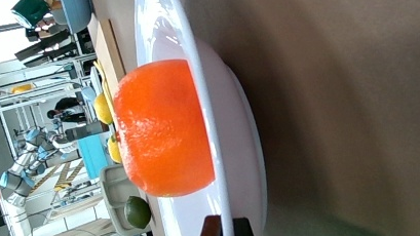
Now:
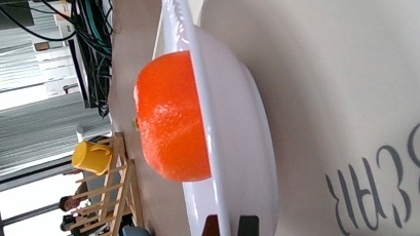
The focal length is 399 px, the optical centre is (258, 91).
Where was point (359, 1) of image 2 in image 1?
out of view
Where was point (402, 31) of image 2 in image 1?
out of view
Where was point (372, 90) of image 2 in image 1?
out of view
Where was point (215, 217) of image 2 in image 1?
on the gripper
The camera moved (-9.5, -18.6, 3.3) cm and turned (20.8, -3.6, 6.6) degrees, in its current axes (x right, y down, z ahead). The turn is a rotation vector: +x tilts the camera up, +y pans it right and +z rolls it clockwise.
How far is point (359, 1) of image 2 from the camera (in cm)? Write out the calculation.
Match in image 1: out of view, so can't triangulate
Depth ~ 14.6 cm
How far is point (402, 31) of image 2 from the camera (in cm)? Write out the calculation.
Match in image 1: out of view, so can't triangulate
Depth ~ 13.2 cm
